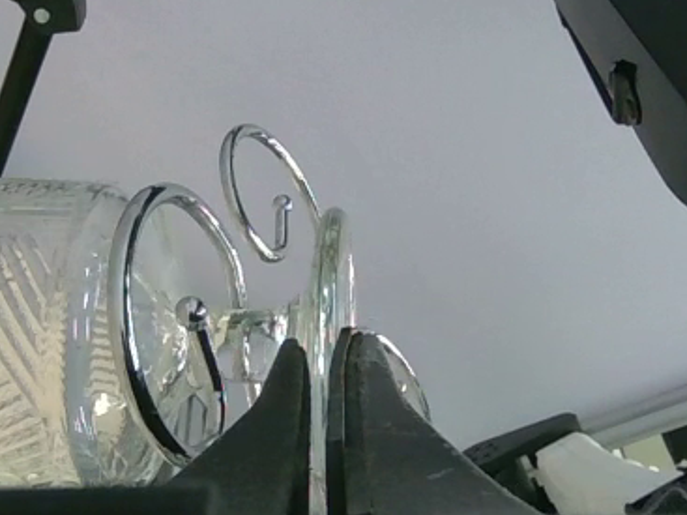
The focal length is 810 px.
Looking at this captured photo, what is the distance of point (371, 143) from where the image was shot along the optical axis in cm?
72.1

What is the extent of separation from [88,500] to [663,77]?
210 mm

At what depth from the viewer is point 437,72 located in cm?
68.4

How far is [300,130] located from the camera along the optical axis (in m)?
0.709

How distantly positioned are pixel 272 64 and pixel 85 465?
1.926 feet

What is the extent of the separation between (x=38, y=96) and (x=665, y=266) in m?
0.623

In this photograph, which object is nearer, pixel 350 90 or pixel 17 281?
pixel 17 281

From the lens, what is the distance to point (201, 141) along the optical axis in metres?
0.710

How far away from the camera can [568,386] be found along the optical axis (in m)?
0.927

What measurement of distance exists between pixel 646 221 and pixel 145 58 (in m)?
0.495

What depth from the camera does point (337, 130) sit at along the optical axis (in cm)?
71.1

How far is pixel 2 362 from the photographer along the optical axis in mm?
114

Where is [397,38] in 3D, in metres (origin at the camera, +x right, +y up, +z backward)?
(0.044, 0.180, -0.664)

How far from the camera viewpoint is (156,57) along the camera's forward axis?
661mm

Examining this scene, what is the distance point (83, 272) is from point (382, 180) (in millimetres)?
632

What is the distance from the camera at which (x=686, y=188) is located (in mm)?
220

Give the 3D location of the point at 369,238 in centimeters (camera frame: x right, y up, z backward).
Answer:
(2.5, 1.9, -78.4)

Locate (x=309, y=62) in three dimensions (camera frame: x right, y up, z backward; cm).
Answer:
(-2.8, 16.3, -67.2)

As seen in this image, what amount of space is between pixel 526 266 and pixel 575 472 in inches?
8.71
